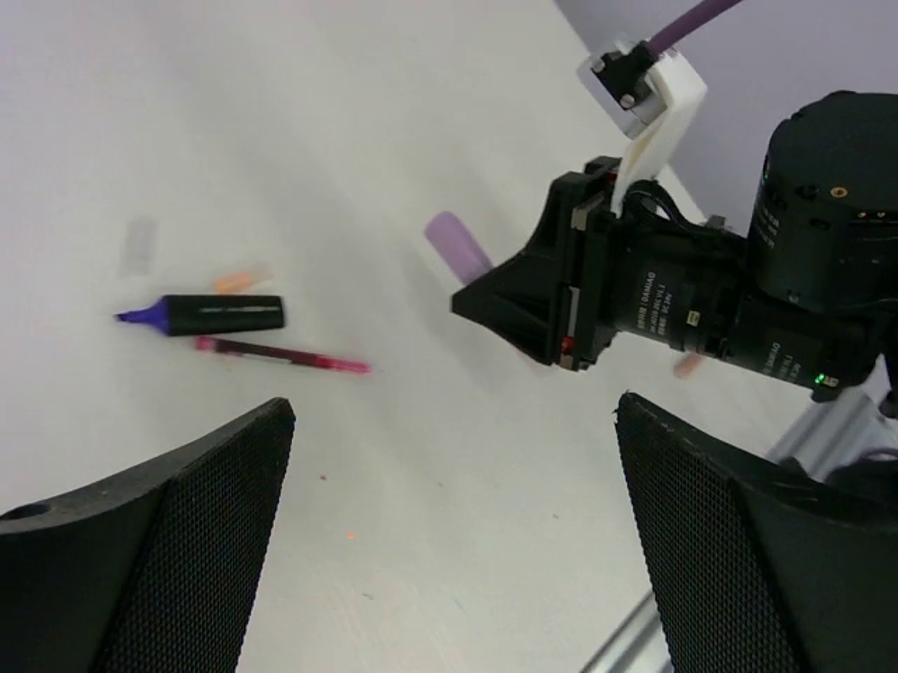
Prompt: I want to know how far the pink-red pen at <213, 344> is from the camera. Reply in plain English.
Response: I'd estimate 350 mm.

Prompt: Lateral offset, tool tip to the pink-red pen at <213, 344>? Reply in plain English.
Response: Probably 154 mm to the left.

